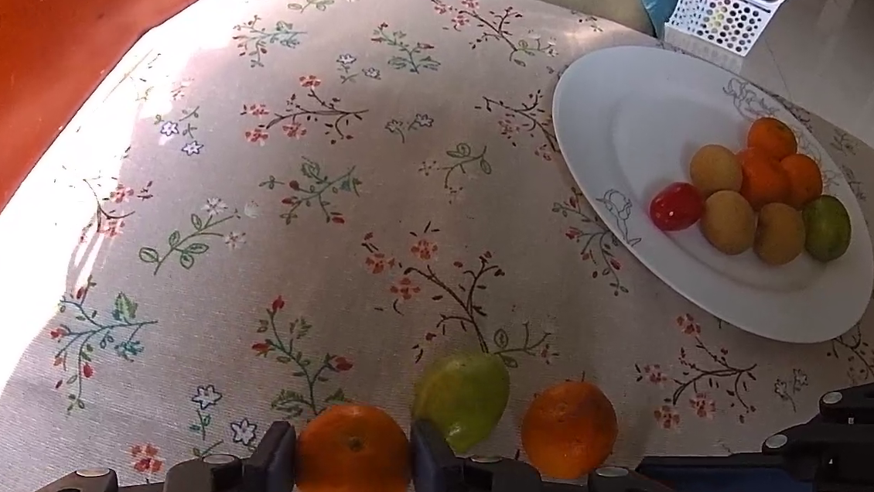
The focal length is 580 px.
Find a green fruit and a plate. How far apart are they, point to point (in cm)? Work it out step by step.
Green fruit: at (462, 394), depth ≈ 17.2 cm
Plate: at (633, 111), depth ≈ 27.9 cm
Offset across the image ≈ 17.6 cm
Depth offset = 27.9 - 17.2 = 10.7 cm
Total distance = √(offset across the image² + depth offset²) = √(17.6² + 10.7²) = 20.6 cm
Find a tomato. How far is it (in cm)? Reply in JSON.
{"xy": [676, 210], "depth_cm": 22.2}
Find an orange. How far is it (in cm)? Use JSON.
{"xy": [354, 461], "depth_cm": 13.9}
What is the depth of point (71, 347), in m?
0.198
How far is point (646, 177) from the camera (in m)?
0.252
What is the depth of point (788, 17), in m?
1.256
